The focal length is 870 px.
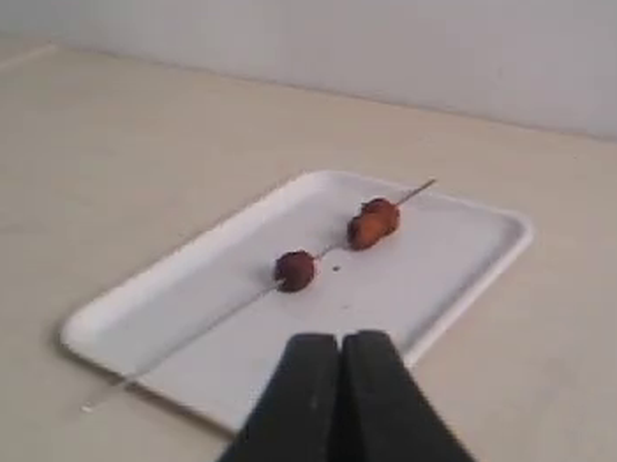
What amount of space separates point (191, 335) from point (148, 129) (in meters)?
0.33

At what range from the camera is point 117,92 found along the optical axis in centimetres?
87.3

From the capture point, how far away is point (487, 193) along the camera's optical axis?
629 mm

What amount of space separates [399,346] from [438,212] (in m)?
0.15

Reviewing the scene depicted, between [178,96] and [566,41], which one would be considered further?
[178,96]

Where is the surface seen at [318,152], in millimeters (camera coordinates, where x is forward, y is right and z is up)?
(713, 8, 65)

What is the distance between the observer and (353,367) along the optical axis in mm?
105

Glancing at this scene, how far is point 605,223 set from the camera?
0.58m

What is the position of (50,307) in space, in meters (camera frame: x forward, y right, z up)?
(0.535, -0.155, -0.045)

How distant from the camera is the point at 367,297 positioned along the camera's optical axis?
51.9cm

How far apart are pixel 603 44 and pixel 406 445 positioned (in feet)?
2.07

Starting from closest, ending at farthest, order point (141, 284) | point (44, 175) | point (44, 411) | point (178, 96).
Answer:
point (44, 411) → point (141, 284) → point (44, 175) → point (178, 96)

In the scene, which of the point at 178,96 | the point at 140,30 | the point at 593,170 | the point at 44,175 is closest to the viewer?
the point at 593,170

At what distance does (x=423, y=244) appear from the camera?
568 millimetres

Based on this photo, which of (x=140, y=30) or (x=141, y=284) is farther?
(x=140, y=30)

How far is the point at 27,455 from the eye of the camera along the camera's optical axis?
42.6cm

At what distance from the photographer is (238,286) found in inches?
21.22

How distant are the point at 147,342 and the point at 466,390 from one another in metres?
0.18

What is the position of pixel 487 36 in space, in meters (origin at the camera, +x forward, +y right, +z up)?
(0.709, 0.149, 0.162)

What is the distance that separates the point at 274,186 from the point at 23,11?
1.784 feet

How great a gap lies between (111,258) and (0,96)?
38.2 centimetres

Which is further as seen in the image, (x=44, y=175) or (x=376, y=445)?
(x=44, y=175)

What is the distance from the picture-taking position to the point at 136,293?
53.3 cm
